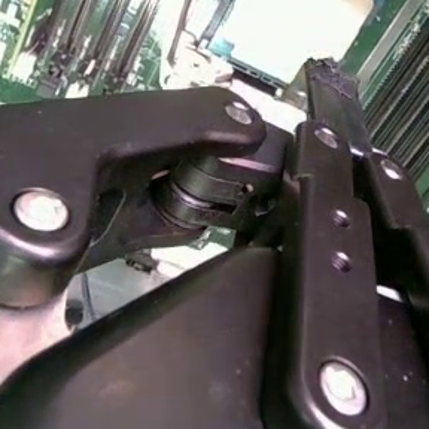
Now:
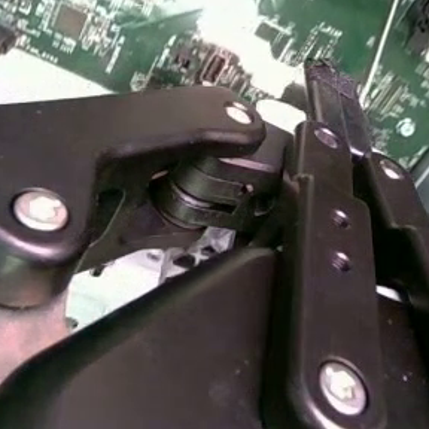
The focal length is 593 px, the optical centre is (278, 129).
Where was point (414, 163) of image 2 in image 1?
hidden
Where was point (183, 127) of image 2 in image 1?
on the gripper
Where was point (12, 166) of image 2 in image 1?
on the gripper
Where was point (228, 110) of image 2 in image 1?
on the gripper
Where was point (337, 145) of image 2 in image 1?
on the gripper
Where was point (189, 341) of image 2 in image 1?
on the gripper
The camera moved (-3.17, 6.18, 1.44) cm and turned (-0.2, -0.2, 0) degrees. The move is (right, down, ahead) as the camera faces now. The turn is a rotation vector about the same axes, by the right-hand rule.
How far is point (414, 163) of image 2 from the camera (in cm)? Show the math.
Same point in image 1: hidden, so can't triangulate
Estimated depth ≈ 27.4 cm
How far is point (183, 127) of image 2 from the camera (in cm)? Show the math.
Same point in image 1: it moves with the camera, so can't triangulate
Estimated depth ≈ 10.4 cm
